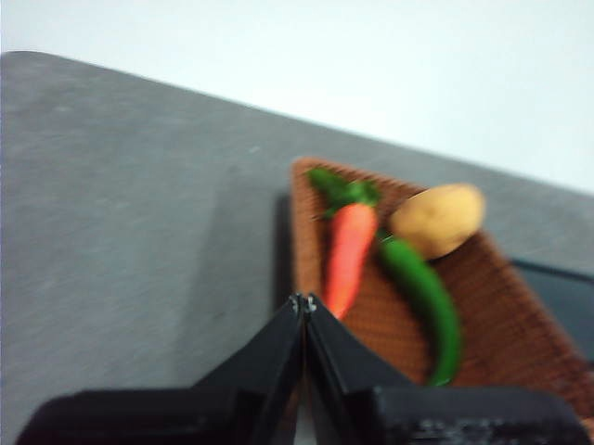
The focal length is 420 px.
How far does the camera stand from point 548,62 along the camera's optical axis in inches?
30.46

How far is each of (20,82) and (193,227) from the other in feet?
1.167

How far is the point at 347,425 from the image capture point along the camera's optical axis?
7.2 cm

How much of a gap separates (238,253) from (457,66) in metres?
0.596

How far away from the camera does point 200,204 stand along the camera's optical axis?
16.48 inches

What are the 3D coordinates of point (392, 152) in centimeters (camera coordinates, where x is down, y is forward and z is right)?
(-12.9, 76.8, 16.1)

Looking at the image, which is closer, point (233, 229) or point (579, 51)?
point (233, 229)

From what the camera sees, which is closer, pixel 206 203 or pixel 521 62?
pixel 206 203

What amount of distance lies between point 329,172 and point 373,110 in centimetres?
39.5

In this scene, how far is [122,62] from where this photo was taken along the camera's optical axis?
0.682 metres

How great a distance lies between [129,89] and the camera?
25.16 inches

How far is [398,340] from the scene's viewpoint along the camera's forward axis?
321 mm

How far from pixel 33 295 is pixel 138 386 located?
9.5cm

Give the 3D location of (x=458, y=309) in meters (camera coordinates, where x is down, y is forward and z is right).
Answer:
(0.077, 0.376, 0.138)

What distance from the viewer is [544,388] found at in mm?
285

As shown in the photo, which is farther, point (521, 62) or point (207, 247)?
point (521, 62)

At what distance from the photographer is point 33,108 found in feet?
1.593

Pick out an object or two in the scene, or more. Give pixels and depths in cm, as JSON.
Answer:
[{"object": "dark-green pepper", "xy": [427, 302], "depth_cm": 34.2}, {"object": "tan potato", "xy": [438, 218], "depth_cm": 39.4}, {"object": "brown wicker basket", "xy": [520, 324], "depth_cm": 32.4}]
